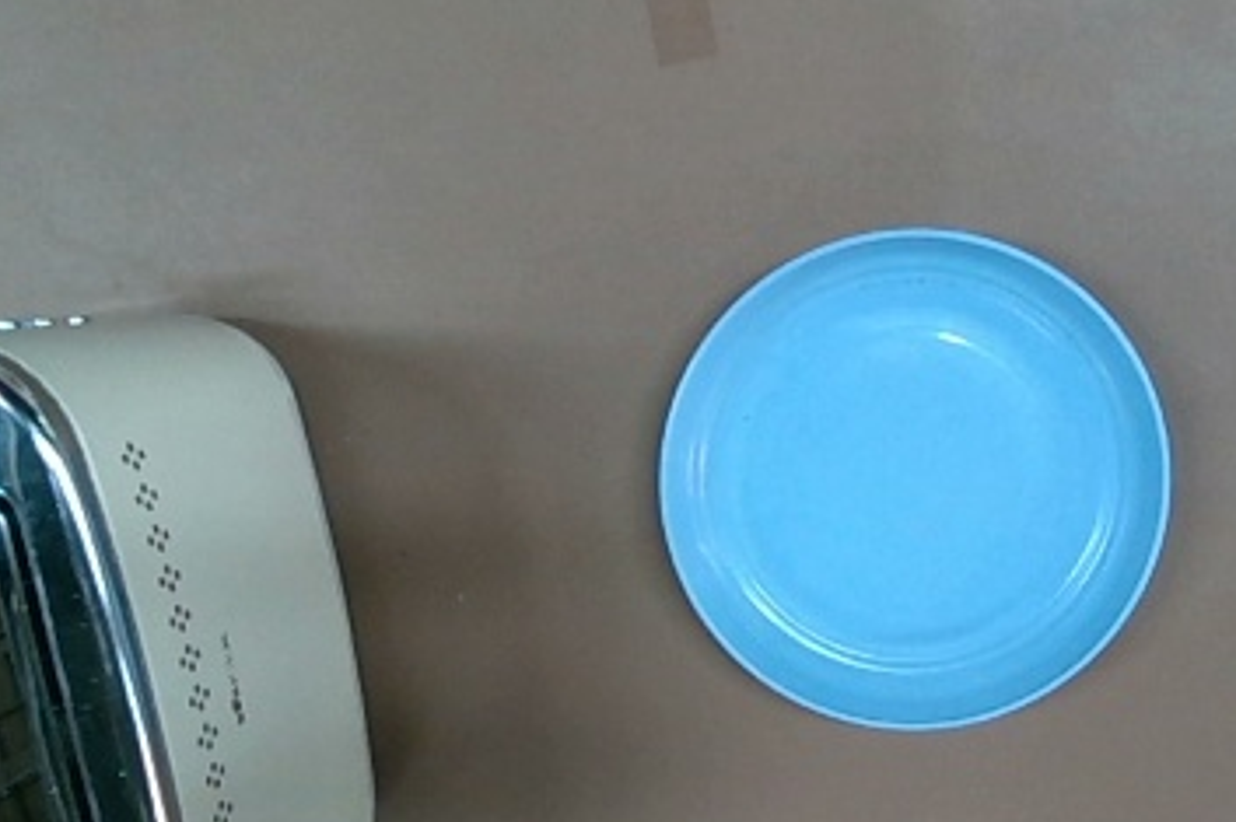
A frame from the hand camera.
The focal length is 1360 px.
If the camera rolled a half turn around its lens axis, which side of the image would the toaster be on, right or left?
right
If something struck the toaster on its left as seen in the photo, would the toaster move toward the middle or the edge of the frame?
the middle
